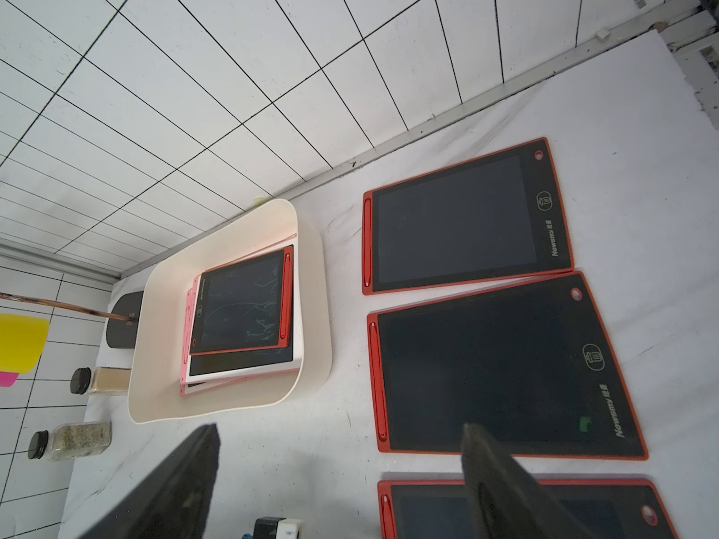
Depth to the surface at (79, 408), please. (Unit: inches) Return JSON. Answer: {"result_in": 27.0}
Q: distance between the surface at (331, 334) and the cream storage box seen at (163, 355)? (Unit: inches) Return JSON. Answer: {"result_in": 13.5}
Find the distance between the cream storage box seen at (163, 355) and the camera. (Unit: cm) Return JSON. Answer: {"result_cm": 52.4}
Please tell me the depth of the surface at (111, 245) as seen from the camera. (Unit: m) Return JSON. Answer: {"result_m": 0.678}
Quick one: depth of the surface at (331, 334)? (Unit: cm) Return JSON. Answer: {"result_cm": 40.8}
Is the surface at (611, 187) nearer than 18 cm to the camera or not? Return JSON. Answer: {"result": false}
